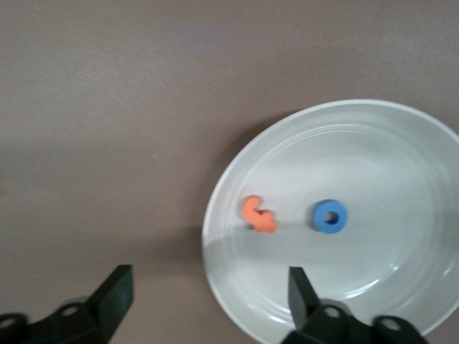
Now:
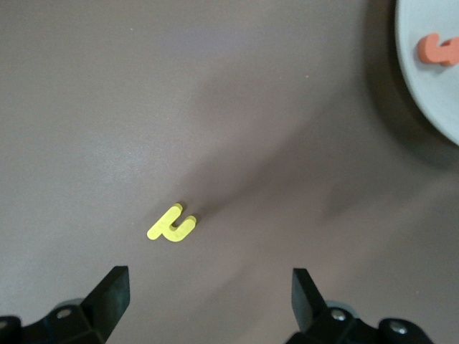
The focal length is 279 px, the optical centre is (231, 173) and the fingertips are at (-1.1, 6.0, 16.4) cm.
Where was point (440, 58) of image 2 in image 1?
[250, 220]
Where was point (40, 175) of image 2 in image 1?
out of view
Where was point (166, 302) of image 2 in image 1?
out of view
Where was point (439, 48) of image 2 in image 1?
[254, 212]
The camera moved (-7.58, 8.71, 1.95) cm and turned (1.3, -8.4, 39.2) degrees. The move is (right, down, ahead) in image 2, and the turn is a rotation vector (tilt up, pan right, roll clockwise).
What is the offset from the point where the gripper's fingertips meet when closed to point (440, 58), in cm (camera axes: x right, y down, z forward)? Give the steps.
Match in image 1: (250, 220)
Lens distortion: small
With the camera's turn undone = (250, 220) rotated by (-1.3, 8.4, -39.2) degrees = (317, 190)
Disparity in y = 190 - 58 = 132 px
Pixels from centre = 190 - 173 = 17 px
Depth = (focal length × move down - pixels from centre × move ahead) / disparity = (279 × 8.71 - 17 × 1.95) / 132 = (2430.09 - 33.15) / 132 = 2396.94 / 132 = 18.2 cm
Right of the camera ≈ 13.9 cm
Down from the camera ≈ -7.6 cm
From the fingertips = (right, down, depth) - fingertips = (13.9, -7.6, 18.2) - (-1.1, 6.0, 16.4) = (15.0, -13.6, 1.8) cm
Between the fingers? no
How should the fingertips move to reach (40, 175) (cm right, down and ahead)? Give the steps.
Match in image 1: out of view, so can't triangulate
Estimated depth ≈ 20.8 cm
Right of the camera ≈ -14.4 cm
Down from the camera ≈ 0.2 cm
From the fingertips = (right, down, depth) - fingertips = (-14.4, 0.2, 20.8) - (-1.1, 6.0, 16.4) = (-13.3, -5.8, 4.4) cm
Between the fingers? no
